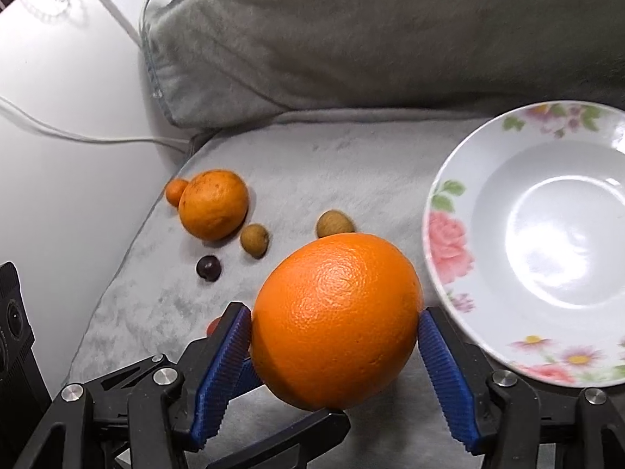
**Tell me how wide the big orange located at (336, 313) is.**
Approximately 2.3 in

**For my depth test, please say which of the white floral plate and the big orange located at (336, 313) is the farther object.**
The white floral plate

